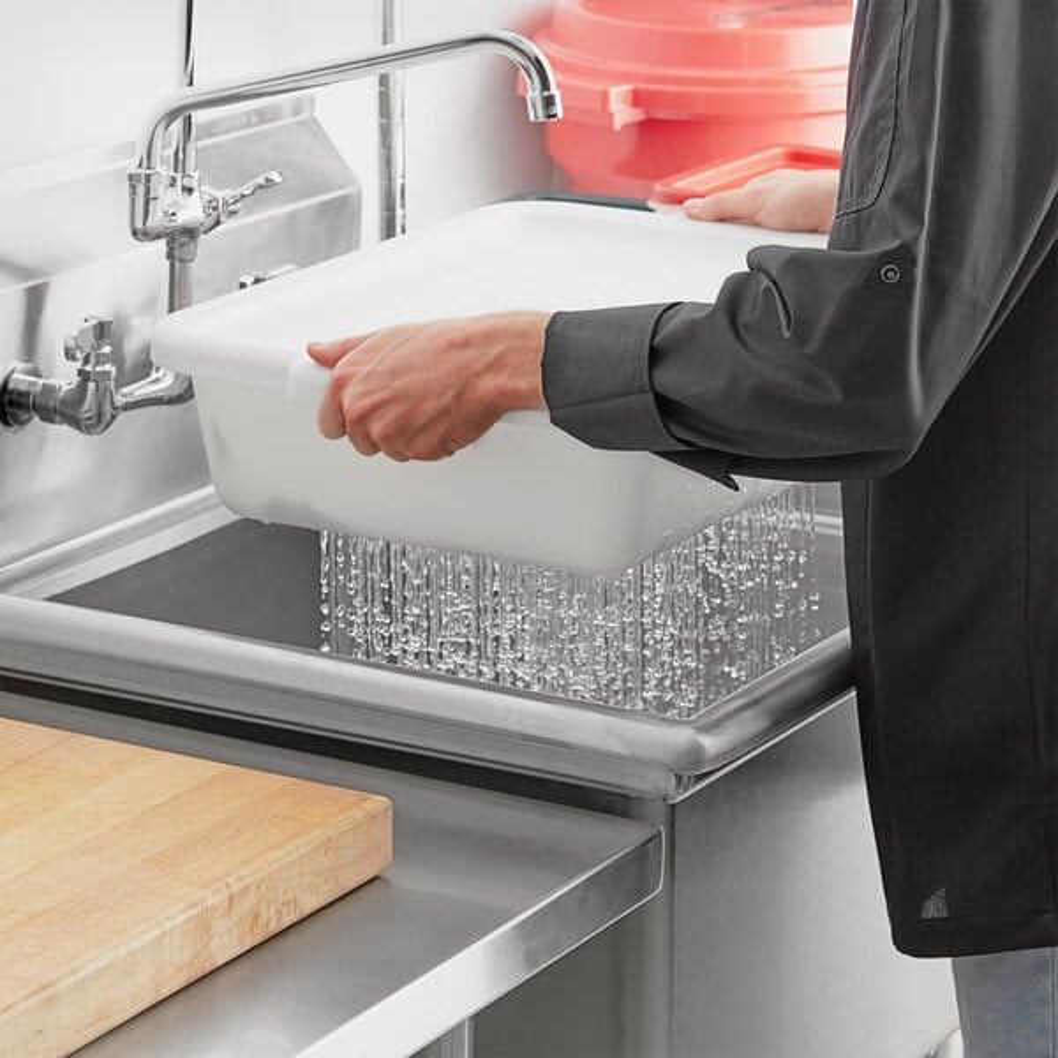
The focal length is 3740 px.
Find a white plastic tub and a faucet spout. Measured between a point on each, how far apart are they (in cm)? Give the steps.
White plastic tub: at (519, 452), depth ≈ 257.9 cm
Faucet spout: at (207, 207), depth ≈ 297.1 cm
Gap across the image ≈ 32.1 cm
Depth gap = 297.1 - 257.9 = 39.2 cm
Distance = √(gap across the image² + depth gap²) = √(32.1² + 39.2²) = 50.7 cm
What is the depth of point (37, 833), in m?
2.429
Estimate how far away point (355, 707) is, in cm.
261.7
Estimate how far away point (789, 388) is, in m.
2.426
